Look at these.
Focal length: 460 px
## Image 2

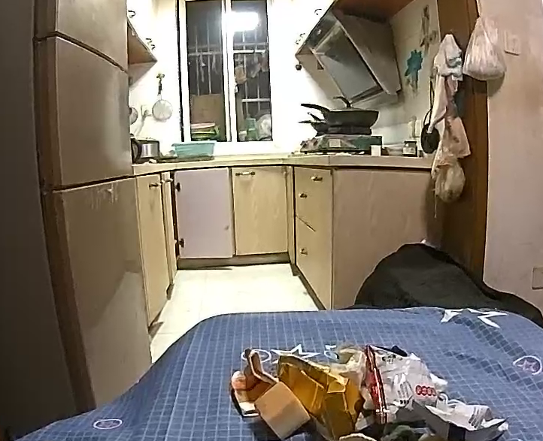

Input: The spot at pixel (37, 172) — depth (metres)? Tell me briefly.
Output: Maybe 0.92 metres.
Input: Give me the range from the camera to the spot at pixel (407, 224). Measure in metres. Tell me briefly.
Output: About 1.97 metres from the camera.
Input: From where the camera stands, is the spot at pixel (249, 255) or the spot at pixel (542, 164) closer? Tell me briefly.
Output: The spot at pixel (542, 164), by the look of it.
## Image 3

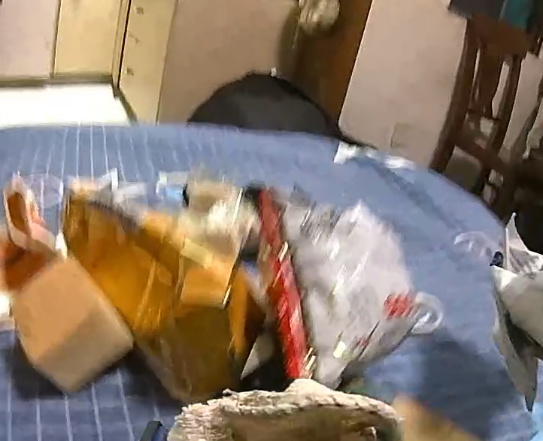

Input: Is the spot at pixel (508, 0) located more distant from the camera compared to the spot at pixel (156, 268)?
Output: Yes.
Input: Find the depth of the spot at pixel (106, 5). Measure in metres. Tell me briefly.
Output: That's 2.64 metres.
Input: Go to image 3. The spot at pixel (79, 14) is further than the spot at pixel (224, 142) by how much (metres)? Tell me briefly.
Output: by 2.10 metres
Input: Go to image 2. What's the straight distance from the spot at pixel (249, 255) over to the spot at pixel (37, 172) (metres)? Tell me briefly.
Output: Somewhere around 2.60 metres.
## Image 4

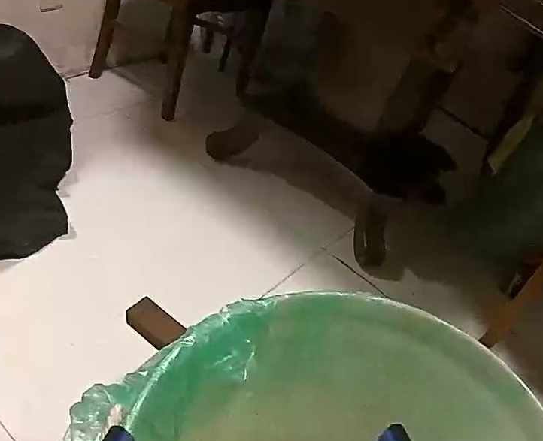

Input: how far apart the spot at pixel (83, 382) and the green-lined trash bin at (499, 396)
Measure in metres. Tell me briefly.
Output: It comes to 0.63 metres.
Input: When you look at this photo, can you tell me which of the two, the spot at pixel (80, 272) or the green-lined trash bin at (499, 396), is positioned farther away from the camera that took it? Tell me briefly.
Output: I'd go with the spot at pixel (80, 272).
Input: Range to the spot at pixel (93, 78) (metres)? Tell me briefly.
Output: 1.52 metres, roughly.
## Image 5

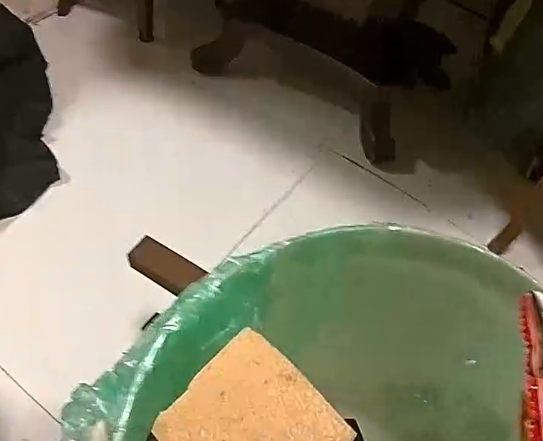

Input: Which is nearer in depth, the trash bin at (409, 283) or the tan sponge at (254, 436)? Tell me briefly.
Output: Going with the tan sponge.
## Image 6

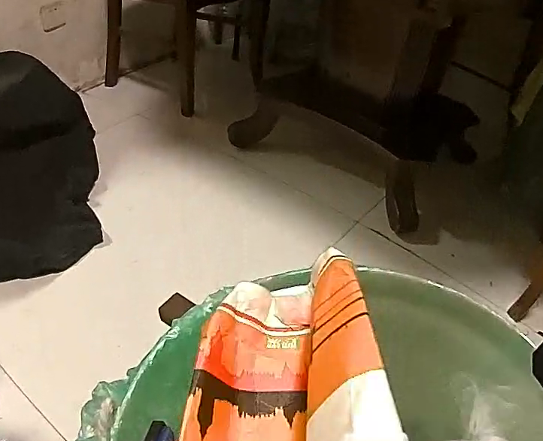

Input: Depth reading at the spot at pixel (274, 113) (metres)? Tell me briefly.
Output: 1.21 metres.
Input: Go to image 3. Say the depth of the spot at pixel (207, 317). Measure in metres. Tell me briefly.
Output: 0.18 metres from the camera.
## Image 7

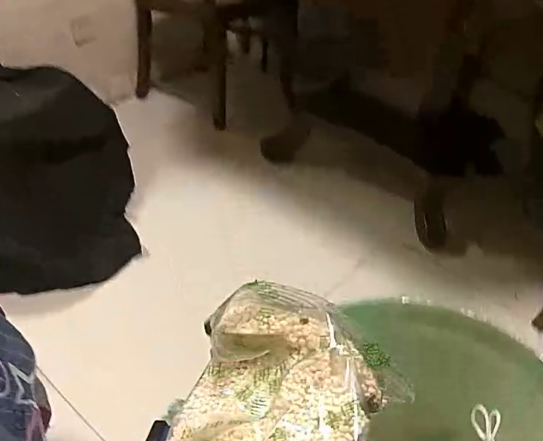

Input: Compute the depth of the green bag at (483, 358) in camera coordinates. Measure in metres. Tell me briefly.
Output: 0.28 metres or so.
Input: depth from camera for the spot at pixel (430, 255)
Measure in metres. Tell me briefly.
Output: Roughly 1.05 metres from the viewpoint.
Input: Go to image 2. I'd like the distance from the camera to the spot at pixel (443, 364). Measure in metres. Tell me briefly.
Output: About 0.57 metres from the camera.
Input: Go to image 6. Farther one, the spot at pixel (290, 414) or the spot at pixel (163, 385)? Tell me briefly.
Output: The spot at pixel (163, 385) lies farther out.
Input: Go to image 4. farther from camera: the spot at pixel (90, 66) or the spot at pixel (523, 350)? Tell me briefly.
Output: That would be the spot at pixel (90, 66).
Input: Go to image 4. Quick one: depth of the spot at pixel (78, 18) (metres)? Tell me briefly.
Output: About 1.38 metres.
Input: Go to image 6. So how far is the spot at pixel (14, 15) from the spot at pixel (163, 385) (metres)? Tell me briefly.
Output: About 1.43 metres.
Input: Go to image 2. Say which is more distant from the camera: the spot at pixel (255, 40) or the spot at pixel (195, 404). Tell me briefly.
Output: the spot at pixel (255, 40)
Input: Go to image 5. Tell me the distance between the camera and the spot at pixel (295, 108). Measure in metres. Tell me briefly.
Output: That's 1.11 metres.
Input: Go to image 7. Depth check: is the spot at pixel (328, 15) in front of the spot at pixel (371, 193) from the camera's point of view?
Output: No.
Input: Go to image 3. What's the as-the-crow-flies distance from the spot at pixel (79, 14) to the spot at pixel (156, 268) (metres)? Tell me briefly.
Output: Roughly 3.01 metres in a straight line.
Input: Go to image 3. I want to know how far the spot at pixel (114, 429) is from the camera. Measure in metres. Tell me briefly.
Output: About 0.17 metres.
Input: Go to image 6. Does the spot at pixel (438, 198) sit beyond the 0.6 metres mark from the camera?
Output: Yes.
